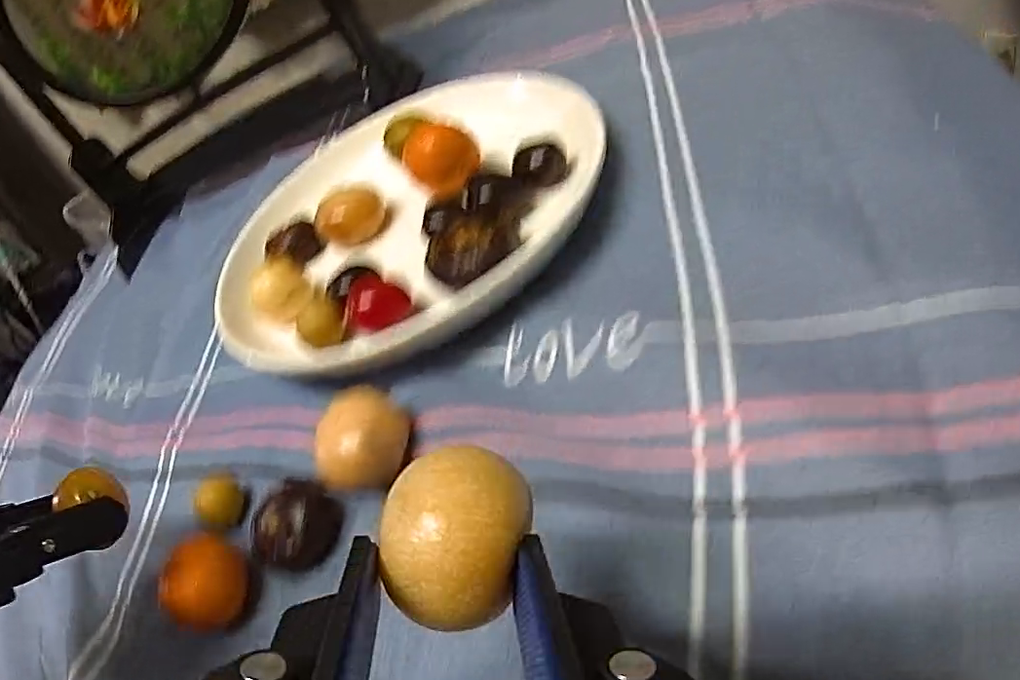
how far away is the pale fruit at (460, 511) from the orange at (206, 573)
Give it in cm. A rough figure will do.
16 cm
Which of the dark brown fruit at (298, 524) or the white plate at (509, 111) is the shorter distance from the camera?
the dark brown fruit
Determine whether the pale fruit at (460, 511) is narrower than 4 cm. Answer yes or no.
yes
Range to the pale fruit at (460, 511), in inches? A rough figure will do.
5 in
